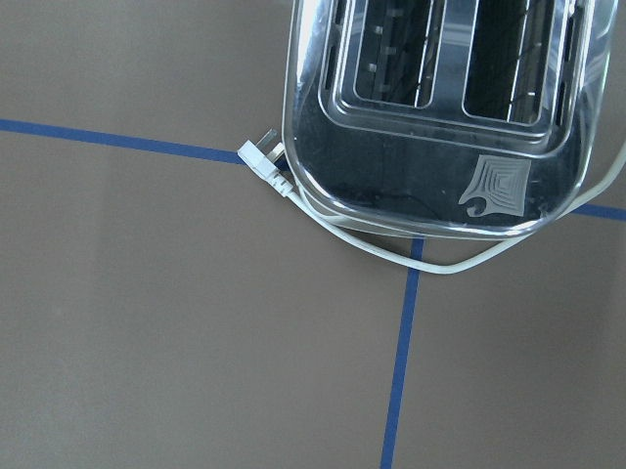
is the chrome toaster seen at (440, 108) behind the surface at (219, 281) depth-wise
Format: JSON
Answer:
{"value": false}
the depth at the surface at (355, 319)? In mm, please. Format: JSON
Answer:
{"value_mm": 405}
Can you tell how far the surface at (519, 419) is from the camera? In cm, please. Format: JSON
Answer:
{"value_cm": 40.7}
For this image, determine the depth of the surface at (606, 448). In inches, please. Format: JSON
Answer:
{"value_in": 16.1}
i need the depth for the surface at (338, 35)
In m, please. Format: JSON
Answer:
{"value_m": 0.223}
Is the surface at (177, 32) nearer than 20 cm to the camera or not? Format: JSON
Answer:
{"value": false}
